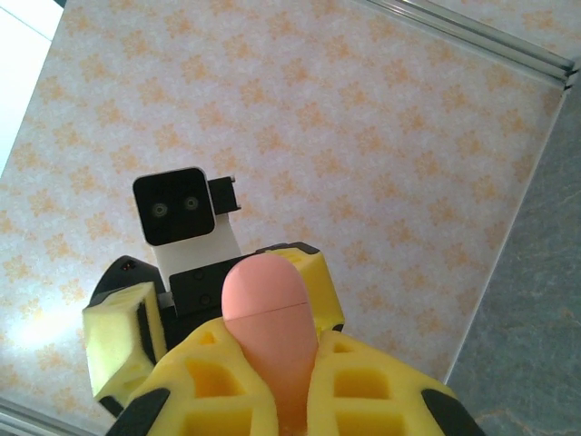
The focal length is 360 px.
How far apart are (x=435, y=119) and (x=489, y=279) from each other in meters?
0.32

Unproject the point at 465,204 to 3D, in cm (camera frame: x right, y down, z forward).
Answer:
(33.9, -2.0, 70.0)

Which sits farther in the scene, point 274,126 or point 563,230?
point 274,126

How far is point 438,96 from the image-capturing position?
69.4 cm

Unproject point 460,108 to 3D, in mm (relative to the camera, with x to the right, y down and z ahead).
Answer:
(328, -210, 695)

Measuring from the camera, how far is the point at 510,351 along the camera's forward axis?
50.4cm

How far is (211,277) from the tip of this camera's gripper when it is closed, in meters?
0.12

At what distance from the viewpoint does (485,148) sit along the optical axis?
0.70 metres

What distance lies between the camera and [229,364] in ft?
0.23

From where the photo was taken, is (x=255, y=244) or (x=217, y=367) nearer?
(x=217, y=367)

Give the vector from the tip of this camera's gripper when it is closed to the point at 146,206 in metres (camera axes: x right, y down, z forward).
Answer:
(-0.084, -0.040, 0.106)

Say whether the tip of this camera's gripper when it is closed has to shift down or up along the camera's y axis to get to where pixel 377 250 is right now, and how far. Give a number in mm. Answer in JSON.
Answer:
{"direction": "down", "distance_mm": 34}

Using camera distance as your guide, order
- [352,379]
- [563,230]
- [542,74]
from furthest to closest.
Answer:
1. [542,74]
2. [563,230]
3. [352,379]

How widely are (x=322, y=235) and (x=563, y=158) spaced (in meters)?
0.42

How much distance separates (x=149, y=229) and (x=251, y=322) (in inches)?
5.61

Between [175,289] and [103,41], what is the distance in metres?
0.69

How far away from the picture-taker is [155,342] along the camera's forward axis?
0.444ft

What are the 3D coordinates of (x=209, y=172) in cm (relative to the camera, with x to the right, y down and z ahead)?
(-16.7, -8.4, 69.7)

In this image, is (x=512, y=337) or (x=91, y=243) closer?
(x=512, y=337)

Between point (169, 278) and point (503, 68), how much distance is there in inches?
29.96

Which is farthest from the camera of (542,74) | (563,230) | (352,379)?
(542,74)

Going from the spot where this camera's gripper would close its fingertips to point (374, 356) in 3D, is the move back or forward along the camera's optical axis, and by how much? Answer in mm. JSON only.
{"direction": "back", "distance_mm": 19}

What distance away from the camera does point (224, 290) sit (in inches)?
3.37

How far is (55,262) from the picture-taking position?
2.302ft

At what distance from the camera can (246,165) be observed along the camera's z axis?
697 millimetres

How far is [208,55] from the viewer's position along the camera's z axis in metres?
0.69

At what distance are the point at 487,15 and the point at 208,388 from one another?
78.7 centimetres
